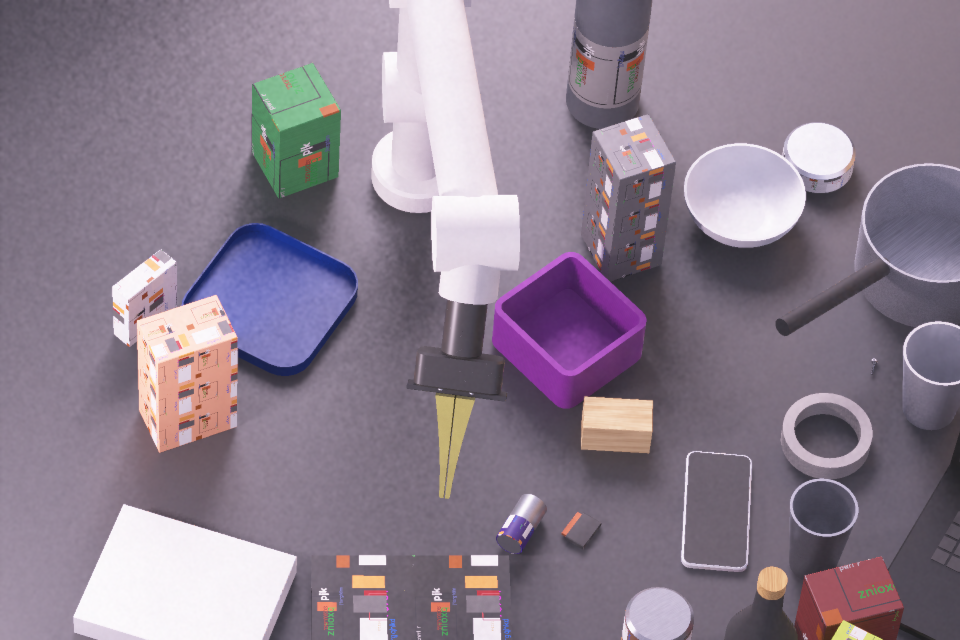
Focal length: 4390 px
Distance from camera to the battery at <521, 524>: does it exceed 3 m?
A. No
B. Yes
B
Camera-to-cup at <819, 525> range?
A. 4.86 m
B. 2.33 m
A
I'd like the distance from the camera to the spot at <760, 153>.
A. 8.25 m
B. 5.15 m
B
